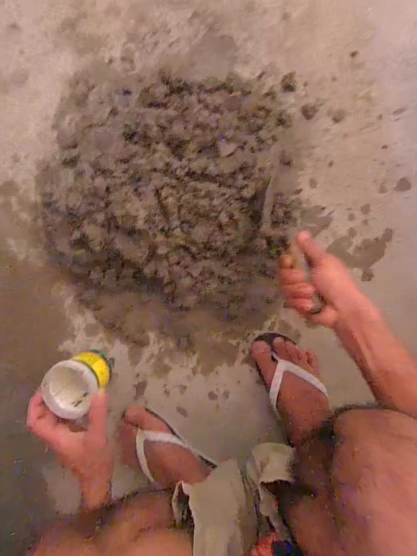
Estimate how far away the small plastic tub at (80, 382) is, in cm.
42.5
